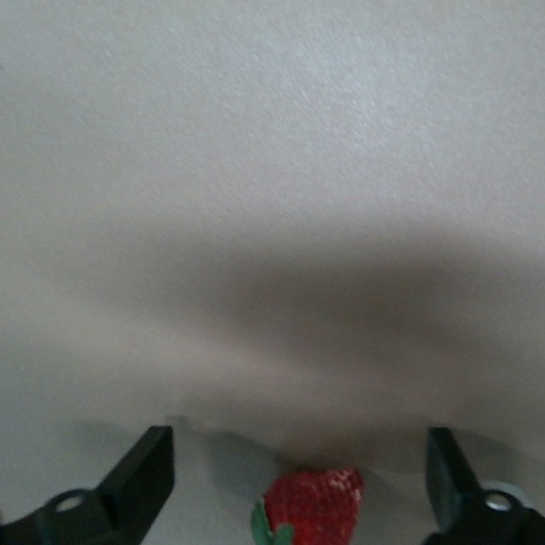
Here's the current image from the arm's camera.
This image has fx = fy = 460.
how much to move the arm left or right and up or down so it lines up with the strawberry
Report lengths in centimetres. 0.5 cm to the right, 0.7 cm down
